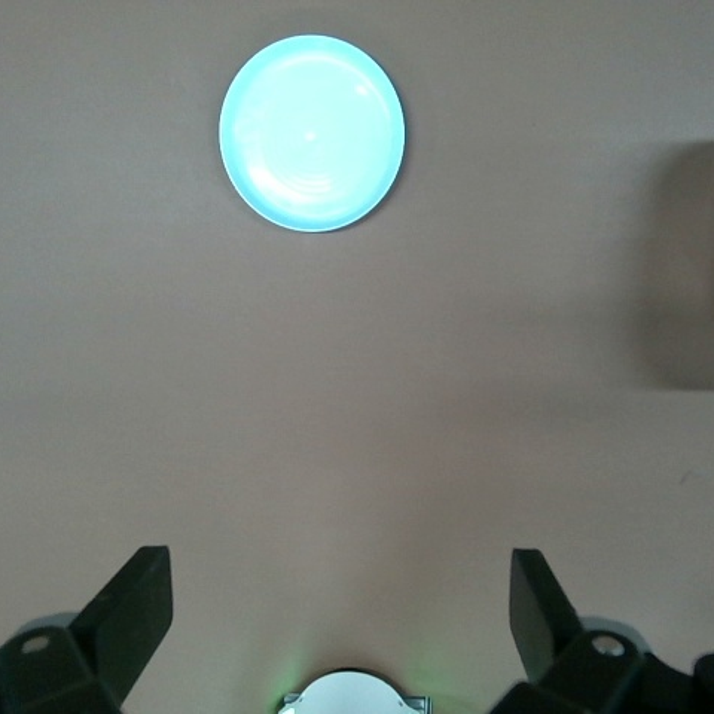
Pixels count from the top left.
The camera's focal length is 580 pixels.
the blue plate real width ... 18 cm.
